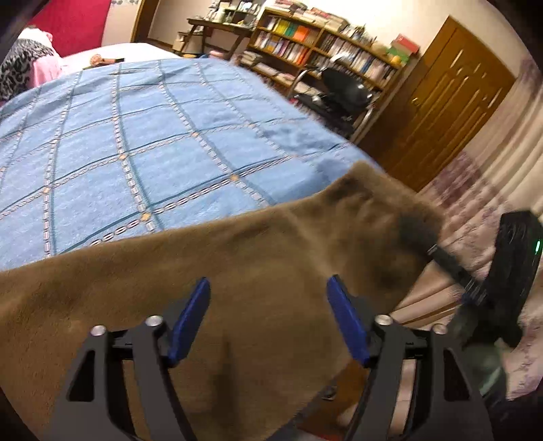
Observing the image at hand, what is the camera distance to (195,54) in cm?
229.7

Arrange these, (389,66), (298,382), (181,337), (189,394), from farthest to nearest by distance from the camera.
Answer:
(389,66) → (298,382) → (189,394) → (181,337)

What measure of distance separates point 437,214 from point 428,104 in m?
2.032

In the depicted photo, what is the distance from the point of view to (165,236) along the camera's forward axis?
154 millimetres

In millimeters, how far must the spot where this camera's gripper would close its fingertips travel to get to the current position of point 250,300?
42

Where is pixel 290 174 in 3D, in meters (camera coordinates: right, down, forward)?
(0.033, -0.077, 0.316)

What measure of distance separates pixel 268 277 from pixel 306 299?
39mm

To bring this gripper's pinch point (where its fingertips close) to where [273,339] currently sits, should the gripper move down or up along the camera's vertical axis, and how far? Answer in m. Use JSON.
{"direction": "down", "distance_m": 0.056}

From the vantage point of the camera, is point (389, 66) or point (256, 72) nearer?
point (389, 66)

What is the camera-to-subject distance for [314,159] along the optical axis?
376mm

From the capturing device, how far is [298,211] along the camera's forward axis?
0.732 ft

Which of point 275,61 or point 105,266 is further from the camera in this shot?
point 275,61

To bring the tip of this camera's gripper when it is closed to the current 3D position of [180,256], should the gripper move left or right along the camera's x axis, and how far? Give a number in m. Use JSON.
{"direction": "left", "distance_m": 0.070}

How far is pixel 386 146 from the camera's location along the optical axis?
1756 mm

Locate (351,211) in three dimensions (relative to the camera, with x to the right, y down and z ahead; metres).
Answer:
(0.092, -0.014, 0.223)

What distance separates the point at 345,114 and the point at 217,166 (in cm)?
133.8

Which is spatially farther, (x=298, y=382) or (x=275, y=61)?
(x=275, y=61)

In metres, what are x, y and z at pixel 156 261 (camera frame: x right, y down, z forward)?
(-0.087, 0.029, 0.144)

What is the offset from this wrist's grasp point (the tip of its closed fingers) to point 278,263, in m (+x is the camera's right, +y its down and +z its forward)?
(0.009, 0.000, 0.055)

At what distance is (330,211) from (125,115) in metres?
0.391

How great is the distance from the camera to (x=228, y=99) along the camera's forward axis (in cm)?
44.4

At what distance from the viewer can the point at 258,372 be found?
0.425 ft

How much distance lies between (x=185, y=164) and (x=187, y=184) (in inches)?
1.63

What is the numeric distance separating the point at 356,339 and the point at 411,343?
0.025m

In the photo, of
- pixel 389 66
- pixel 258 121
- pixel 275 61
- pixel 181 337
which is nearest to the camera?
pixel 181 337

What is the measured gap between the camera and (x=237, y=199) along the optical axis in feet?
0.827

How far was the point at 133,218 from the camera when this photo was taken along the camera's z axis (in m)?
0.190
